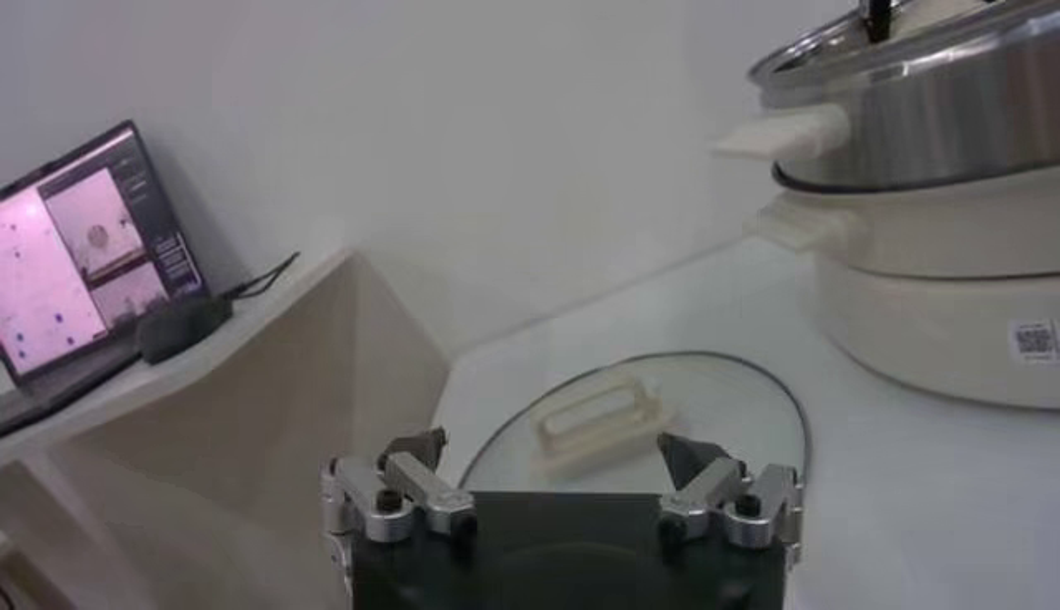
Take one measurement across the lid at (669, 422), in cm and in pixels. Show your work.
Real size ≈ 27.2 cm
Opposite edges: (488, 442), (800, 408)
Size in the image = √((800 − 488)² + (442 − 408)²) = 314 px
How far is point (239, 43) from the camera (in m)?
0.658
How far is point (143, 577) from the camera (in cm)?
98.8
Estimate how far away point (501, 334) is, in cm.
76.5
